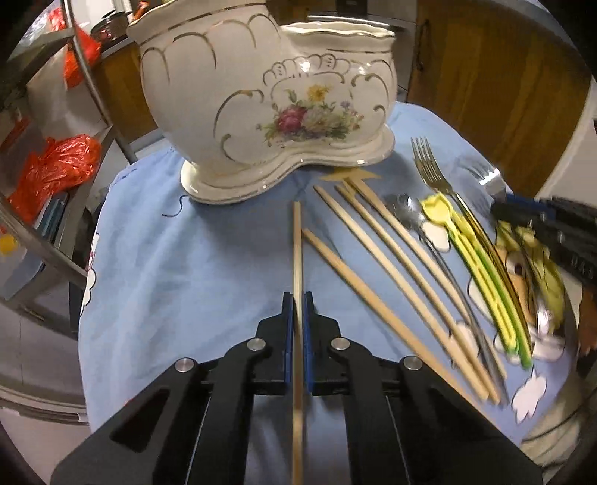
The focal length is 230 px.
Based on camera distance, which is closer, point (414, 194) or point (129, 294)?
point (129, 294)

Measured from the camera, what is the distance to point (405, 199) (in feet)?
0.522

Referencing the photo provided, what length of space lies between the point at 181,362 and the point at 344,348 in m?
0.057

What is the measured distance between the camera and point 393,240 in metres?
0.139

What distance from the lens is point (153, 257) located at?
0.465ft

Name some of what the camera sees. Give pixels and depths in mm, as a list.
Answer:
- wooden chopstick (297, 239): 145 mm
- white floral two-pot ceramic holder (261, 105): 103 mm

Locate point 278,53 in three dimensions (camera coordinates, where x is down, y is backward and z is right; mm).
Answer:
(-99, -88, -9)

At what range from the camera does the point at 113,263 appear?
0.457 feet

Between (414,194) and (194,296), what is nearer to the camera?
(194,296)

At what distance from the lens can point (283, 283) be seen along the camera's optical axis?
0.433 ft

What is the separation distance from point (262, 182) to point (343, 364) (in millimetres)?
124

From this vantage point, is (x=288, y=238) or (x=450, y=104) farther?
(x=450, y=104)

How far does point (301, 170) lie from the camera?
0.588 ft

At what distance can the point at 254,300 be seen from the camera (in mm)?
128

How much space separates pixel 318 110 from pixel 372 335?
133 mm

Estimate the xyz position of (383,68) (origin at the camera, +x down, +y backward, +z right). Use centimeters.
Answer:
(-10.7, -10.1, 5.3)

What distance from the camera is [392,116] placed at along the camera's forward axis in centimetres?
22.4

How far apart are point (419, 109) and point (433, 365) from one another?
306 millimetres
